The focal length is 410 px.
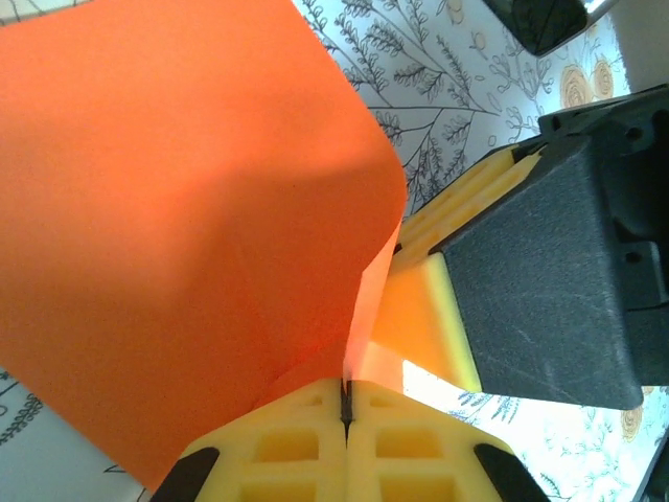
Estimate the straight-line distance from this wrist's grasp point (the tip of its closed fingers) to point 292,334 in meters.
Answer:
0.026

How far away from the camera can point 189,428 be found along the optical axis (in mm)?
96

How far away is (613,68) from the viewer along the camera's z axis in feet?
0.829

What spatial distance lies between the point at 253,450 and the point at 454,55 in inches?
6.12

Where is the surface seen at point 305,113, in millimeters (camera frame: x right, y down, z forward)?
(-9, -40, 118)

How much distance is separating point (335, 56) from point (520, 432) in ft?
0.576

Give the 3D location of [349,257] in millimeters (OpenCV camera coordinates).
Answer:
(4, 2, 126)

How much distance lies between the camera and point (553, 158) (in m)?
0.083

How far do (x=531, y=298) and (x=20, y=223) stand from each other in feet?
0.341

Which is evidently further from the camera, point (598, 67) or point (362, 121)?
point (598, 67)

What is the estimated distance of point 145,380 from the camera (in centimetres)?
9.1

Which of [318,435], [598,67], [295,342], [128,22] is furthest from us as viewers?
[598,67]

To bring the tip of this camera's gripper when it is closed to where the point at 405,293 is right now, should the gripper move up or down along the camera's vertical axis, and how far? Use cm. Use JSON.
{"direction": "up", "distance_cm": 2.4}

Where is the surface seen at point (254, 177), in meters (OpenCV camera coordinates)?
(-0.022, -0.020, 0.109)

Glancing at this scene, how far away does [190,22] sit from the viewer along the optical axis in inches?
3.82

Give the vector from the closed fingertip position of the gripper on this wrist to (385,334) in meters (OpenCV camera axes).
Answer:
(0.011, -0.012, 0.016)

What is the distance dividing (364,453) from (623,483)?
0.285 meters

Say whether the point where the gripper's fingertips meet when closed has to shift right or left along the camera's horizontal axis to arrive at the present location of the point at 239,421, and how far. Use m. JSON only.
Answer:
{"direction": "left", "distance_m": 0.019}

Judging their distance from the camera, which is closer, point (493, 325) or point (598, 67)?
point (493, 325)

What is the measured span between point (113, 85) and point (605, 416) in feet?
0.952

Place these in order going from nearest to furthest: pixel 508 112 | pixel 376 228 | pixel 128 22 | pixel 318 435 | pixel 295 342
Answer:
1. pixel 318 435
2. pixel 128 22
3. pixel 295 342
4. pixel 376 228
5. pixel 508 112

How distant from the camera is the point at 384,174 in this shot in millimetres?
135

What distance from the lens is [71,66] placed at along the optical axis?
0.083 metres

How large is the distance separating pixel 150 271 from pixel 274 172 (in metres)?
0.042

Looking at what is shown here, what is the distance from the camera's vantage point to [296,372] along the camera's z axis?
109 mm

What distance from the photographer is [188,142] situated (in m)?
0.098
